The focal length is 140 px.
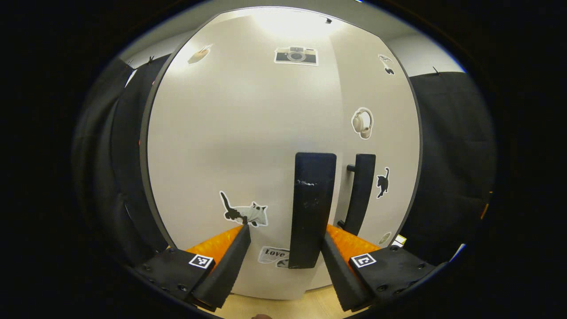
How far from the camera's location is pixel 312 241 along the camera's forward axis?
11.2 centimetres

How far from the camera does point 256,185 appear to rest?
14.4 centimetres

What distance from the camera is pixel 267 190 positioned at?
0.473 feet
